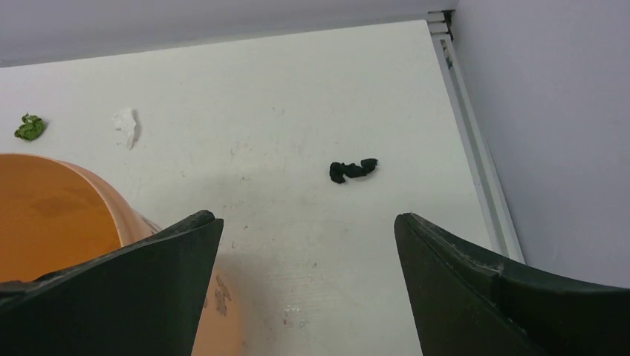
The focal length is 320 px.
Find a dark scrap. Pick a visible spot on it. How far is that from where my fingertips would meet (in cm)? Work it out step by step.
Where the fingertips would meet: pixel (306, 217), depth ≈ 14.9 cm
Dark scrap: pixel (351, 170), depth ≈ 44.0 cm
Ahead = object depth − fingertip depth = 44.0 − 14.9 = 29.1 cm
Right of the fingertips ≈ 5.5 cm
Down from the fingertips ≈ -2.8 cm
Total distance = √(ahead² + right² + down²) = √(29.1² + 5.5² + (-2.8)²) = 29.7 cm
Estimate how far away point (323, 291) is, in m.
0.388
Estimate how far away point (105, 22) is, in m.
0.579
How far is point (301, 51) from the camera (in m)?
0.568
